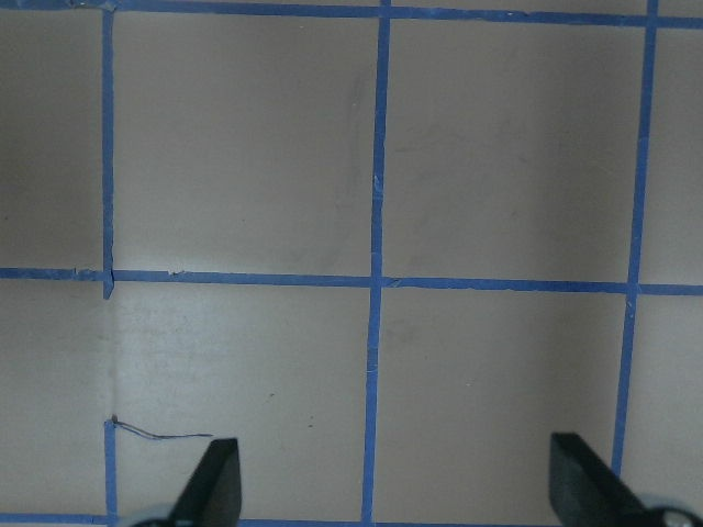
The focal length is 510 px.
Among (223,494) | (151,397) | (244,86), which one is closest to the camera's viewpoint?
(223,494)

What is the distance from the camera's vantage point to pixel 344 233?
0.468m

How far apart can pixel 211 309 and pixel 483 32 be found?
350 mm

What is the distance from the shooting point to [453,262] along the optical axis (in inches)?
18.57

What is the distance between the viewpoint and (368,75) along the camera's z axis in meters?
0.454

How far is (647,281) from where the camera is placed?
0.475 meters

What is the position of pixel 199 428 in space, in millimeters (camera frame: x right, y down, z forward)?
(-147, 157, 487)

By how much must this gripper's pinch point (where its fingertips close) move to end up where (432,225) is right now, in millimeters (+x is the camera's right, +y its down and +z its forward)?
(60, -92, 308)

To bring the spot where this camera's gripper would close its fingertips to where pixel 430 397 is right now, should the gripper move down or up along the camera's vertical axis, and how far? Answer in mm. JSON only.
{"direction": "down", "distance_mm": 70}

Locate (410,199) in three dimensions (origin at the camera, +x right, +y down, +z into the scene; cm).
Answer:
(5.1, -5.9, 46.6)

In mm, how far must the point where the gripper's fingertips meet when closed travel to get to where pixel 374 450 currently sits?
352

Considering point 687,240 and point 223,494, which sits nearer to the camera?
point 223,494

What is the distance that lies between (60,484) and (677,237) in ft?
2.065

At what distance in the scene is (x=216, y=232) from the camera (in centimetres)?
46.7

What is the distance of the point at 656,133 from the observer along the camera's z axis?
461 millimetres

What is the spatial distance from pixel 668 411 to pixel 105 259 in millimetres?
549

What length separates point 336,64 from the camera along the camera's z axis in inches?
17.83

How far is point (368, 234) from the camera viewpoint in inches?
18.44

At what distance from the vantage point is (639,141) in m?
0.461

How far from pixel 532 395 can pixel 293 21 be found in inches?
16.01

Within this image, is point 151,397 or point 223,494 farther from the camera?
point 151,397

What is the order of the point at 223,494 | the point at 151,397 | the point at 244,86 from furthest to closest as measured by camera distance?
the point at 151,397, the point at 244,86, the point at 223,494

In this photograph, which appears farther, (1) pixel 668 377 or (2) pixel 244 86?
(1) pixel 668 377

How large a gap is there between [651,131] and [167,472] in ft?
1.813

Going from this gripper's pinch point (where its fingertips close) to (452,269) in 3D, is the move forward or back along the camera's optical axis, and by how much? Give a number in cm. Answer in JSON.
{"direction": "forward", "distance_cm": 31.2}

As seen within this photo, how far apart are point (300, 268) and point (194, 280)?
0.098m

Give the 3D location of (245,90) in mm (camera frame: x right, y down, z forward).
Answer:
(-96, -154, 455)
